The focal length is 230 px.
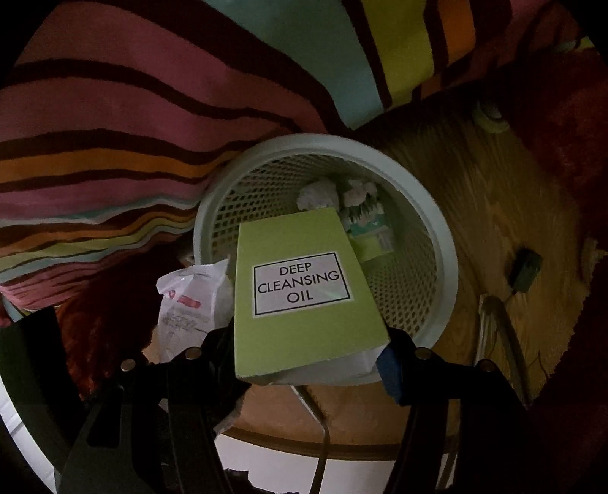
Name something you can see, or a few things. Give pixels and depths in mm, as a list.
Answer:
- green box (304, 292): 90 mm

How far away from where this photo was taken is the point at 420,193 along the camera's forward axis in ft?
0.455

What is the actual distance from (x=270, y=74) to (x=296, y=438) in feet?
3.501

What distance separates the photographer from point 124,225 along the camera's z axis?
0.495 feet

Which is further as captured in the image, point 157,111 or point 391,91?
point 391,91

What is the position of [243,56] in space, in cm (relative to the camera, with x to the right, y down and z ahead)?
(-2.4, -6.9, 6.0)

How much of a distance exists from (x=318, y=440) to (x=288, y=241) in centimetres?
93.6

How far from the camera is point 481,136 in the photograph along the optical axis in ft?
0.876

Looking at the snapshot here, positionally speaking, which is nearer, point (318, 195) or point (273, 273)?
point (273, 273)

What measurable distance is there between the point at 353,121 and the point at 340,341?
144mm

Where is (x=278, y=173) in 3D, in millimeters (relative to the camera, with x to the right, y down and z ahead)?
(-31, -76, 226)

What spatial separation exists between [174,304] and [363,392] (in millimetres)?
571

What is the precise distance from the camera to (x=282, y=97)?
100 millimetres

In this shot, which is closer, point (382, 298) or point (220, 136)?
point (220, 136)

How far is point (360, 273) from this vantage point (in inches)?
3.78

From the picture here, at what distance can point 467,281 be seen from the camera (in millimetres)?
352

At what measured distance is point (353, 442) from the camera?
0.645m

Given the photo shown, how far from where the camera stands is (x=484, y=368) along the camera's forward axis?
0.062m
